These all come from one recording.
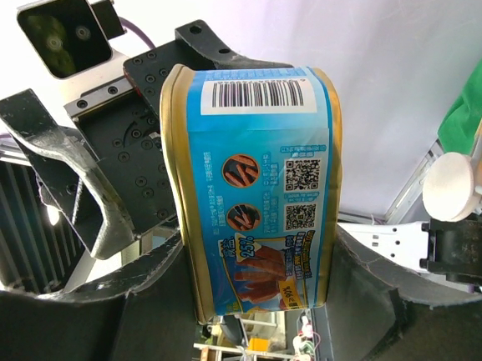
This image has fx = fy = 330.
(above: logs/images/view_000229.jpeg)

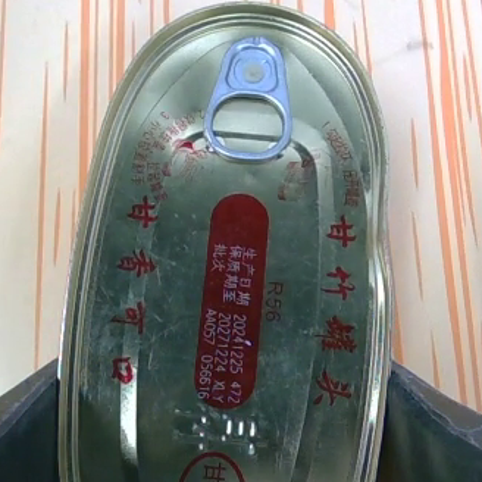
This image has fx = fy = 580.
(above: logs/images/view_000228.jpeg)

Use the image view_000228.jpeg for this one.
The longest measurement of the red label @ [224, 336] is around 4.4 centimetres.
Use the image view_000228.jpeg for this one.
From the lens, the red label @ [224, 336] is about 11.5 centimetres away.
